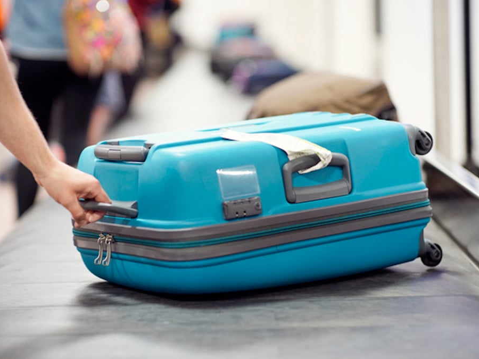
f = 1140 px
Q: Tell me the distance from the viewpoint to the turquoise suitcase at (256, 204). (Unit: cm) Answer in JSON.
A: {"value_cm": 204.9}
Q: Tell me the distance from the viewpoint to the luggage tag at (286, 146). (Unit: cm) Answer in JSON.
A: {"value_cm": 206.5}
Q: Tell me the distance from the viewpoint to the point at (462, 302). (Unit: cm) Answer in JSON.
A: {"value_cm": 200.9}
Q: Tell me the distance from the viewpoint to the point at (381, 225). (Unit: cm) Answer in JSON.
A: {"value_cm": 215.3}
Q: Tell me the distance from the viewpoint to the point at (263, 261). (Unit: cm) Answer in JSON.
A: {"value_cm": 206.7}
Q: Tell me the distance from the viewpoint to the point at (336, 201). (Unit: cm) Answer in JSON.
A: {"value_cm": 211.4}
